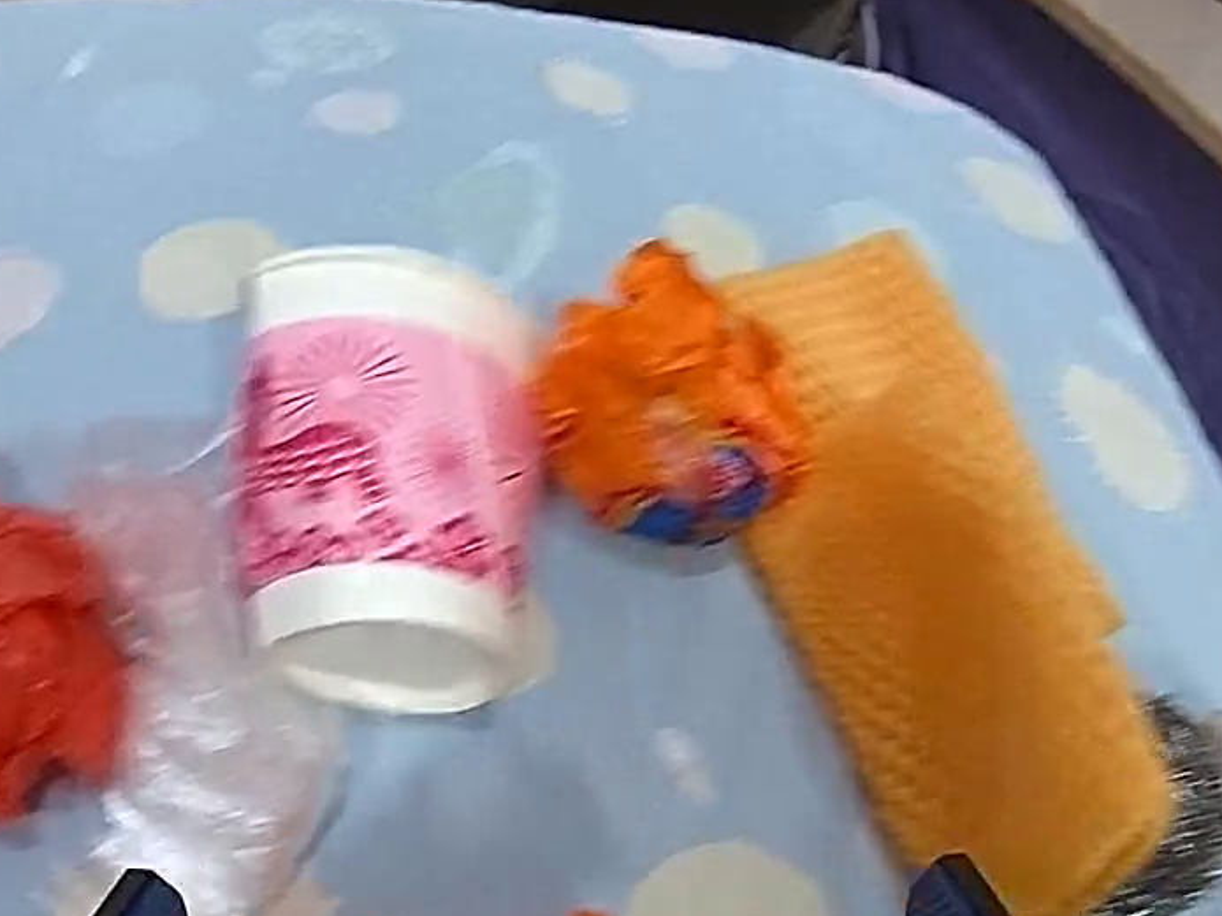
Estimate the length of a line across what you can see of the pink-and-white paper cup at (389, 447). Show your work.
Actual span ≈ 9.9 cm
Opposite edges: (361, 712), (410, 250)
Span in the image = √((410 − 361)² + (712 − 250)²) = 465 px
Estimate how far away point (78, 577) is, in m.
0.191
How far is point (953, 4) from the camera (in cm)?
65.6
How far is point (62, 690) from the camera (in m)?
0.188
